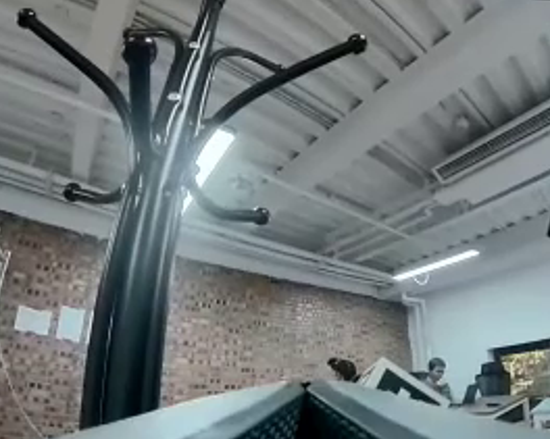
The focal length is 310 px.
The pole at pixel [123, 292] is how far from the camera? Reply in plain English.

Depth: 0.24 meters.

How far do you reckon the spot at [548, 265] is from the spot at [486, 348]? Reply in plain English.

Best guess: 1.55 meters.

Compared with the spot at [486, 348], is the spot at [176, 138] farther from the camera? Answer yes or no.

no

